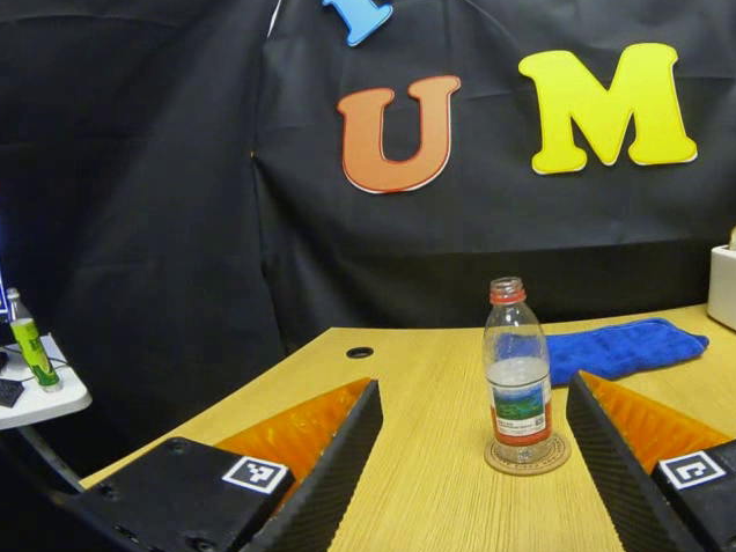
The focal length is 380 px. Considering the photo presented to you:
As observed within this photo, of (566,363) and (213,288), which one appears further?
(213,288)

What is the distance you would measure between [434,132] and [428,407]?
1.902ft

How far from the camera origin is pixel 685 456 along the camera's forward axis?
57 mm

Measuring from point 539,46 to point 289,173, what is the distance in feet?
2.115

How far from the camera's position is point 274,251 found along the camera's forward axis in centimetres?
86.9

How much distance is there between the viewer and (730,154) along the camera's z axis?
39.1cm

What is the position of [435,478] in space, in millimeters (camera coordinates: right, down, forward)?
(47, 229, 308)

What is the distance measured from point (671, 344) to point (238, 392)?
669 millimetres

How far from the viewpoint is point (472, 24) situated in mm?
625

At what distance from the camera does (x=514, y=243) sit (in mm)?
636

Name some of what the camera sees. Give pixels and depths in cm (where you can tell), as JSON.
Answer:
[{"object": "round coaster", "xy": [530, 468], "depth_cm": 27.9}, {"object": "green bottle", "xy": [31, 352]}, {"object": "clear water bottle", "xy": [520, 375]}]

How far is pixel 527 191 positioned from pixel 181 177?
0.764 metres

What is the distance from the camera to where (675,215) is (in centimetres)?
48.5

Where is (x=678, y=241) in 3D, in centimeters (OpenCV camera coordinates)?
(56.2, -5.6, 49.1)

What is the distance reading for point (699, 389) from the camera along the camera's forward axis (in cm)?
29.5

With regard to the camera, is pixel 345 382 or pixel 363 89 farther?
pixel 363 89

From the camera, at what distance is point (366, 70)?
763 millimetres

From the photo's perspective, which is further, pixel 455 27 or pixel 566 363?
pixel 455 27
